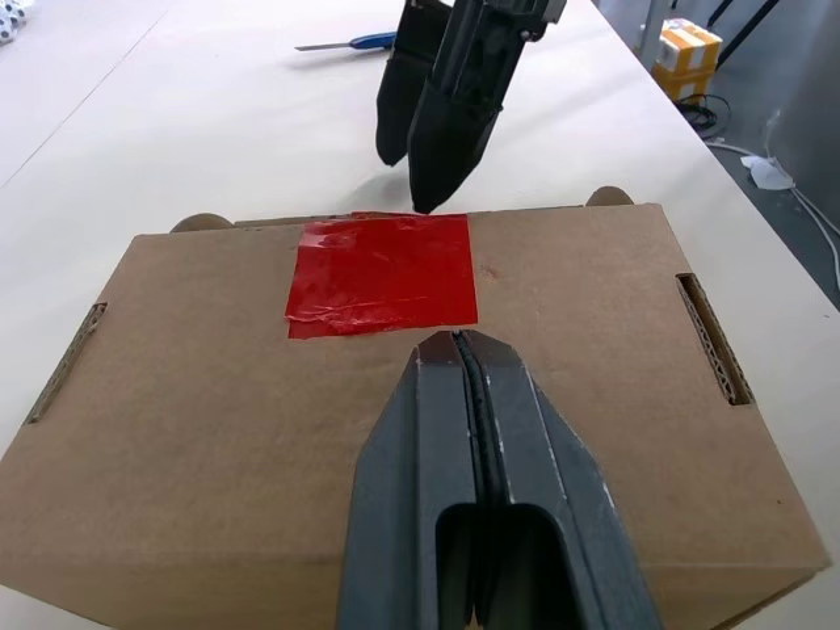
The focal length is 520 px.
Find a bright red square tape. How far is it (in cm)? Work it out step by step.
Pixel: (369, 274)
Edge pixels: (293, 281), (471, 267)
Size in pixels = sqrt((471 - 293)^2 + (281 - 267)^2) = 179 px
Physical size: about 4.3 cm
Distance = focal length * physical size / size in pixels = 520 * 4.3 / 179 = 12.5 cm
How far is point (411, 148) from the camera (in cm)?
19.5
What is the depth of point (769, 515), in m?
0.08
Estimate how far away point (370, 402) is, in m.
0.10
